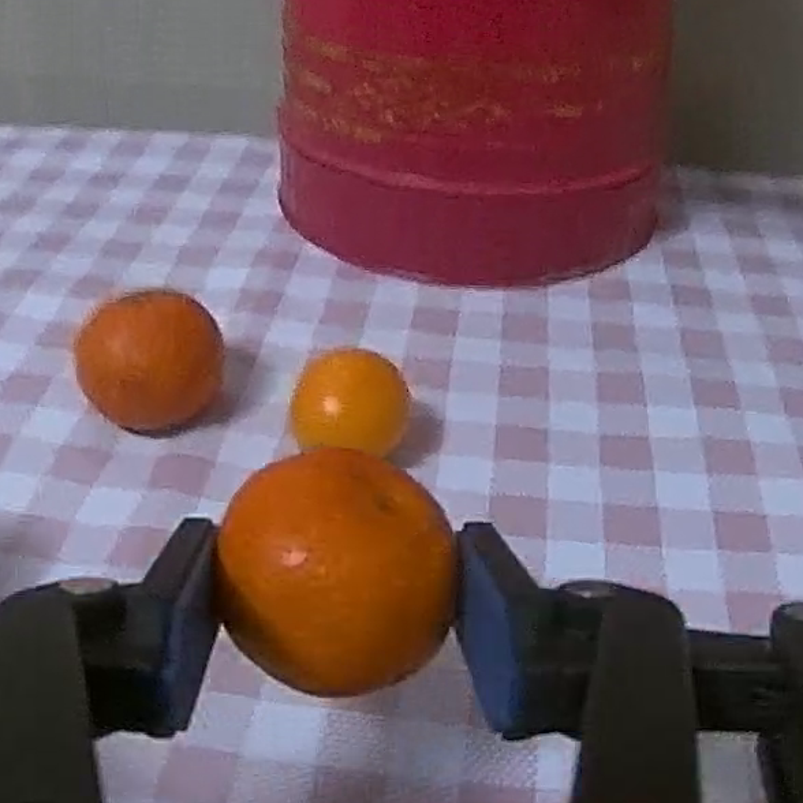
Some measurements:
The small fruit seen at x=336, y=556 is approximately 30 millimetres in width.
In camera coordinates, the small fruit seen at x=336, y=556 has a depth of 121 millimetres.
